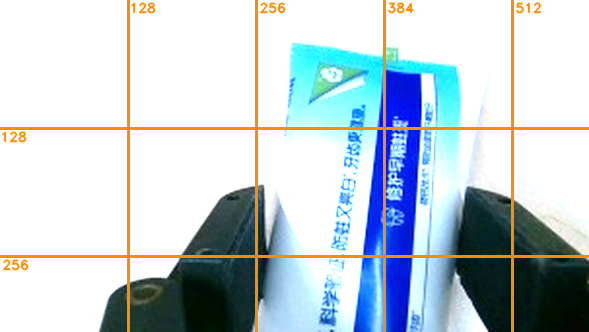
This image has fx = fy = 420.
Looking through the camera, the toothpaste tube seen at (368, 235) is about 0.093 meters away.
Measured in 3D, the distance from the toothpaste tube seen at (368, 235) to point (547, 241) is 0.036 meters.
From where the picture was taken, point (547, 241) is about 0.068 meters away.
